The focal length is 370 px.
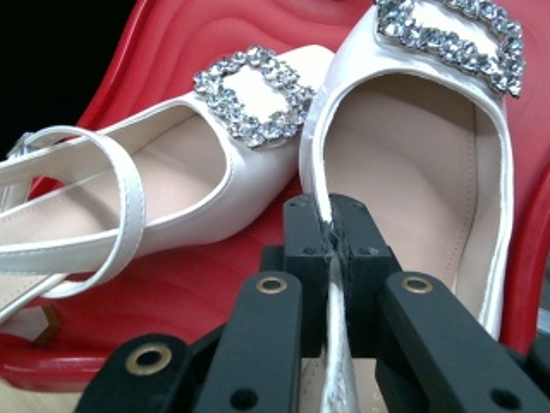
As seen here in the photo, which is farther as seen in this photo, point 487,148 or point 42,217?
point 42,217

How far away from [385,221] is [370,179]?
0.02 metres

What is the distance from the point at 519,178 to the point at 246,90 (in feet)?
0.41

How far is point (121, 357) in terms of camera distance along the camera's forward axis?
0.06 meters

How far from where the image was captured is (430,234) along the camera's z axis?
0.16 m

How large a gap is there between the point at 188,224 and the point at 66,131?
62 millimetres

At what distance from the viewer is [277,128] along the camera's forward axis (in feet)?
0.51

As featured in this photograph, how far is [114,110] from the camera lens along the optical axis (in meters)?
0.24

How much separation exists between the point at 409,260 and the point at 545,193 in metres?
0.06

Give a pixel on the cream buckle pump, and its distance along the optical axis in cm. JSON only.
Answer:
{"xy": [409, 172], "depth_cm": 16.4}

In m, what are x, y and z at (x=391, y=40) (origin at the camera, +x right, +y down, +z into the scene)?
(0.040, -0.058, 0.128)

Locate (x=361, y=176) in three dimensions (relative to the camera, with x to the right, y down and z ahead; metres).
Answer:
(0.039, -0.013, 0.166)

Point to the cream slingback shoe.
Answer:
(141, 183)

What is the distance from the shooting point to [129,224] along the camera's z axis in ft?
0.44

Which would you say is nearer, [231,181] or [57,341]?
[231,181]

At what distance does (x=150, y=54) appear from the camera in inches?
9.94

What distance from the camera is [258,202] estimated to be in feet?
0.56

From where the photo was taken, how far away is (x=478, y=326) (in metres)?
0.06

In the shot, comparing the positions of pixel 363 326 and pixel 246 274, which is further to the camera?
pixel 246 274
